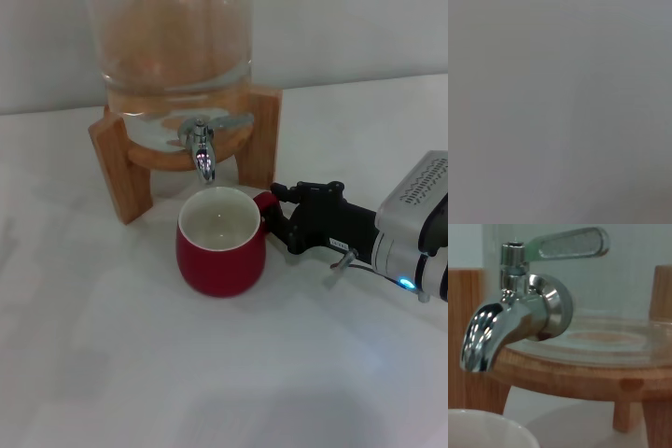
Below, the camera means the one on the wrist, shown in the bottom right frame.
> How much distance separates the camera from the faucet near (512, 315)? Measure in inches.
7.3 inches
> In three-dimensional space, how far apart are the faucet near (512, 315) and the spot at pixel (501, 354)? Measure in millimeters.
46 millimeters
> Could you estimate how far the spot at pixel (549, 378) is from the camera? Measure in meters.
0.207 meters
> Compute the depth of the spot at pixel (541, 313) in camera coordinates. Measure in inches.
7.8 inches
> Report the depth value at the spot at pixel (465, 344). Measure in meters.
0.177 meters
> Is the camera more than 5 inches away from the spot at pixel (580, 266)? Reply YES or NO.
YES
